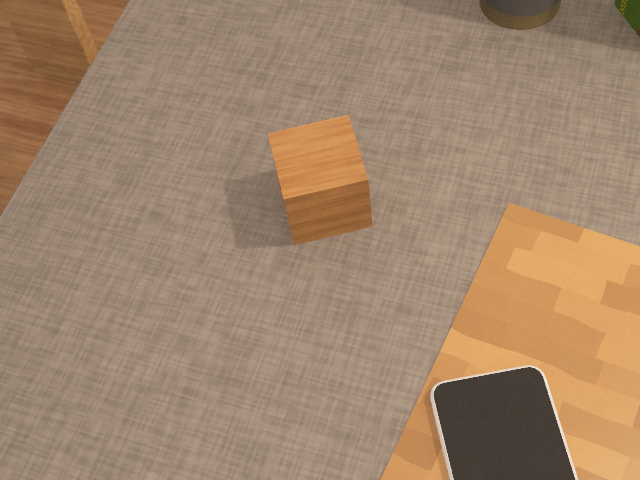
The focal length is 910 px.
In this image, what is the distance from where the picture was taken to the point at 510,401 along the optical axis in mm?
575

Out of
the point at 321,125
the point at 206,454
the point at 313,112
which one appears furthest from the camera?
the point at 313,112

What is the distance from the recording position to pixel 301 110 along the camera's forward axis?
73.2 centimetres

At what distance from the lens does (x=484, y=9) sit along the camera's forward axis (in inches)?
30.03

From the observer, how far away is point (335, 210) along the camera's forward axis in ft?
2.098

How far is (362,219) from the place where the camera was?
656 mm

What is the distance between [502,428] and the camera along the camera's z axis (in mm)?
567

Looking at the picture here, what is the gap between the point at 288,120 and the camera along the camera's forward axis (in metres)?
0.728

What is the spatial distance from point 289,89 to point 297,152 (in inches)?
4.96

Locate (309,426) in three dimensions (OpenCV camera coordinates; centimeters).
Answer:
(-0.7, 12.1, 59.1)

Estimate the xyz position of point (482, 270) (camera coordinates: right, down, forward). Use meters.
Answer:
(0.113, 0.021, 0.636)

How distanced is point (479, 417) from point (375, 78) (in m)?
0.301

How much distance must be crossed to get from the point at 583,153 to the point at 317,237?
0.687ft

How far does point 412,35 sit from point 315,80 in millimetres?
92

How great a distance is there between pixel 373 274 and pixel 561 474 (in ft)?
0.610

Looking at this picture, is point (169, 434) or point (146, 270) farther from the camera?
point (146, 270)

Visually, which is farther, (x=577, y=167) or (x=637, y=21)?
(x=637, y=21)

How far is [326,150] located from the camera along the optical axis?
24.95 inches

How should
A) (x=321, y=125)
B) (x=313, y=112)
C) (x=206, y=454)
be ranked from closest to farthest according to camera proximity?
(x=206, y=454) < (x=321, y=125) < (x=313, y=112)

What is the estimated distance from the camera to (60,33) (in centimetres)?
181.2

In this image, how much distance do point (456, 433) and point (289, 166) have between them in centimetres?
21.0

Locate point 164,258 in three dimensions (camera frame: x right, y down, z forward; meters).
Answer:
(-0.114, 0.014, 0.670)

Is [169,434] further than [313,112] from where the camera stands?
No
